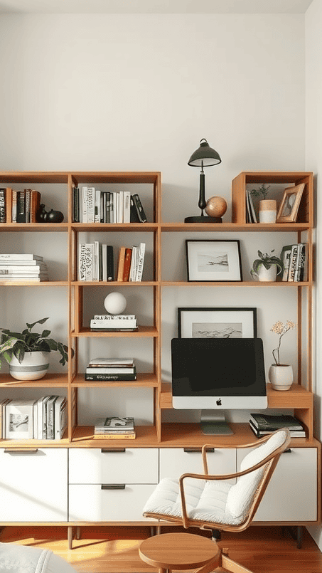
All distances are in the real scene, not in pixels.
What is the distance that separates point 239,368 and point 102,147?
63.2 inches

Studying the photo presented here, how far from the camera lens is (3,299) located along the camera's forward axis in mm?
3587

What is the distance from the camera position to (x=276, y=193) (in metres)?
3.63

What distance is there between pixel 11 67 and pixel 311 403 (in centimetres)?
275

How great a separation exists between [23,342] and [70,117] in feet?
4.75

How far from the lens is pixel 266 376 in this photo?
3.62 metres

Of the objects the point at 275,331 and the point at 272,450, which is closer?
the point at 272,450

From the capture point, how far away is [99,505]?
3192mm

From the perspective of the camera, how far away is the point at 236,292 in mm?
3619

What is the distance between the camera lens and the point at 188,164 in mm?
3316

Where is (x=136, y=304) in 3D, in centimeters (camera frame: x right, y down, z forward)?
(-16, 11, 360)

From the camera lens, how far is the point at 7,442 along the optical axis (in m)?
3.23

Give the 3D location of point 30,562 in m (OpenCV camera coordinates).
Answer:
(-0.40, 0.86, 1.75)

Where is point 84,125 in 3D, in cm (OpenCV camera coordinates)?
(-48, -101, 358)

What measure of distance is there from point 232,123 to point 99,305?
1419mm

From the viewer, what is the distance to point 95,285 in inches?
128

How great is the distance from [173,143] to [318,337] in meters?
1.49

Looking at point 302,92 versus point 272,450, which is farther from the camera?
point 302,92

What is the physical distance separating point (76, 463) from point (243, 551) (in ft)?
3.49

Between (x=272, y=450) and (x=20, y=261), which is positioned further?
(x=20, y=261)

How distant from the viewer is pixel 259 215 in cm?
341
